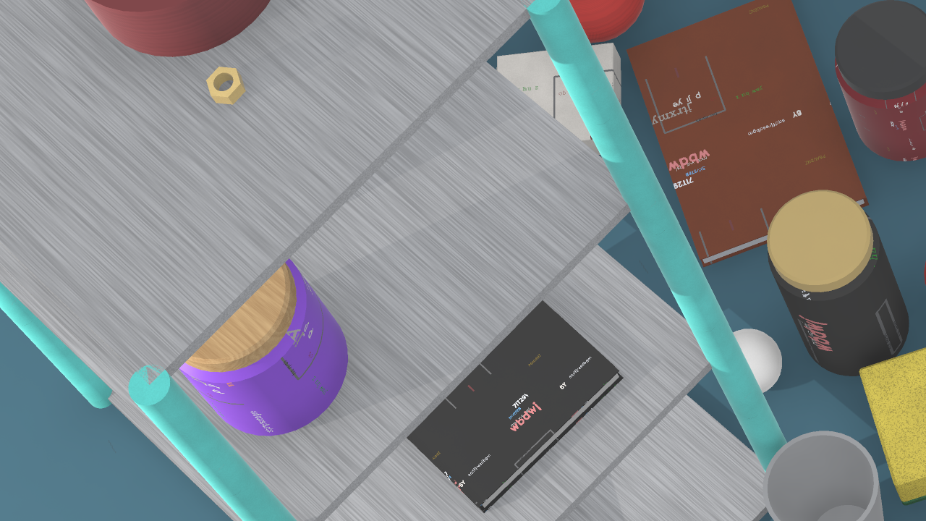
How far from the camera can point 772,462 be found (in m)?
2.239

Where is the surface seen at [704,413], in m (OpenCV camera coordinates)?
(0.161, 0.102, 2.366)

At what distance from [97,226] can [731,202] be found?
0.764 metres

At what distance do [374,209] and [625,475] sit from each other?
1.488ft

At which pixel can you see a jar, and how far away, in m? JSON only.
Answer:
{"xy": [837, 281], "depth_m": 2.227}

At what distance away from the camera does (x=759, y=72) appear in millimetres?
2456

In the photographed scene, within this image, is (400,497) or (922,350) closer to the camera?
(400,497)

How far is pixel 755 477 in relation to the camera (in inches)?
92.04

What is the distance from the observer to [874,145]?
240.3 centimetres

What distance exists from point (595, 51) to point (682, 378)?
41.3cm

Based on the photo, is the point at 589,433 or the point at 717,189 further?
the point at 717,189

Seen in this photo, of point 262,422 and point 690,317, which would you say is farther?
point 690,317

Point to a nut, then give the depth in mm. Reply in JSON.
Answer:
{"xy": [220, 79], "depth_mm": 1760}

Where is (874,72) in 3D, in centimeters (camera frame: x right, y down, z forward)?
(27.0, -12.3, 232.7)

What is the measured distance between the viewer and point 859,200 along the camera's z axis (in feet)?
7.864

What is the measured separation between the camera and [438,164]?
6.477ft

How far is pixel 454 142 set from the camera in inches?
77.84

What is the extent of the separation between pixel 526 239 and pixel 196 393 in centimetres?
20.0

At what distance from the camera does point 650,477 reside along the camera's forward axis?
92.80 inches
